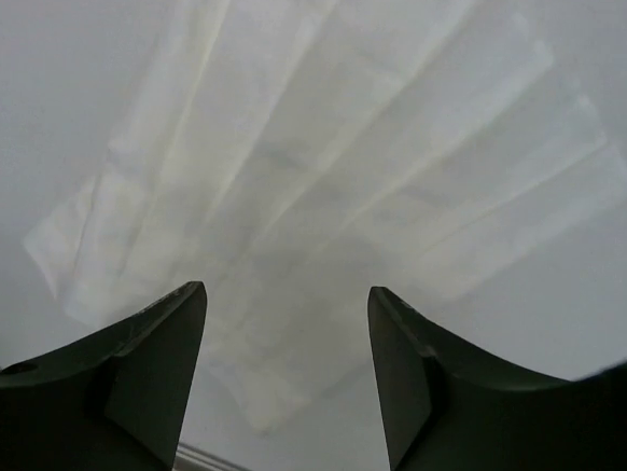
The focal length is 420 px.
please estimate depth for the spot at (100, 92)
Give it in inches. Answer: It's roughly 13.4 inches from the lens.
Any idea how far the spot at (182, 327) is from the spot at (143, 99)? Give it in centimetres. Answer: Roughly 26.9 centimetres in a straight line.
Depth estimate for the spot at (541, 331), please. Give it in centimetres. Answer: 33.9 centimetres, roughly.
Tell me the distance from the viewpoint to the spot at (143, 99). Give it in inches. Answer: The camera is 13.2 inches from the spot at (143, 99).
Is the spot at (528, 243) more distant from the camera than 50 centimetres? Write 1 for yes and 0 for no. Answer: 0
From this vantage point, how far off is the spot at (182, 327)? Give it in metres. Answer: 0.124 metres, roughly.
